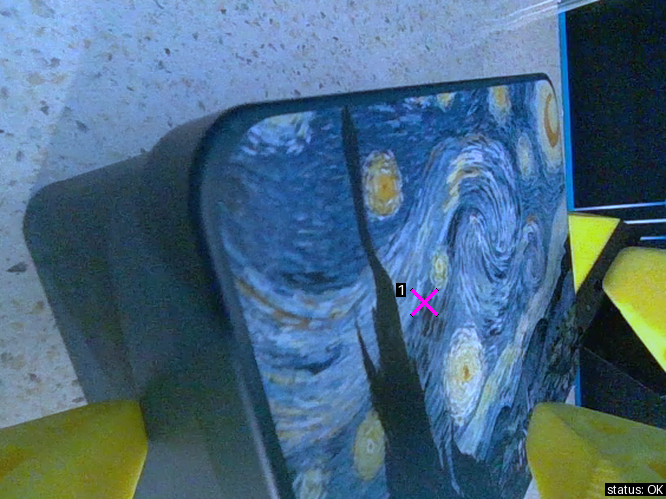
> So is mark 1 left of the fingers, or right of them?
Right.
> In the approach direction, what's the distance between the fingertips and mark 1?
Approximately 1.5 centimetres.
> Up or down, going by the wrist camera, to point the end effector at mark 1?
Up.
